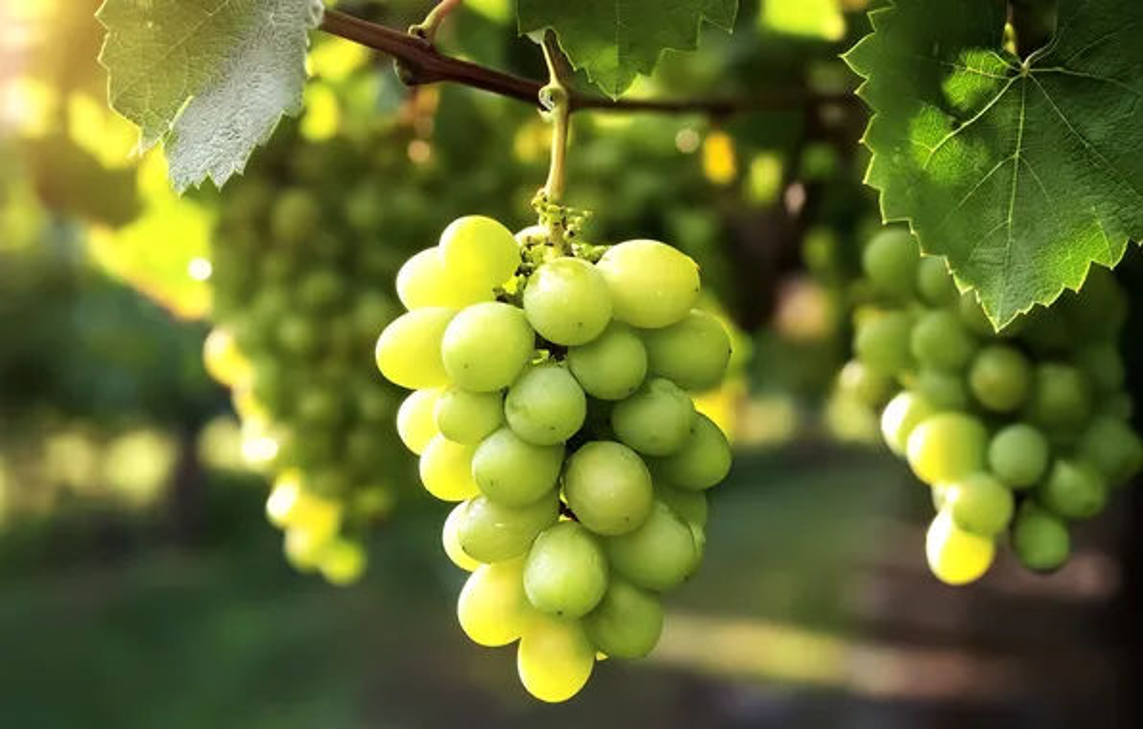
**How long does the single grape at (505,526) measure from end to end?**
It measures roughly 2.5cm.

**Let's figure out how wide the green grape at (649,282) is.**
That'd be about 2.1cm.

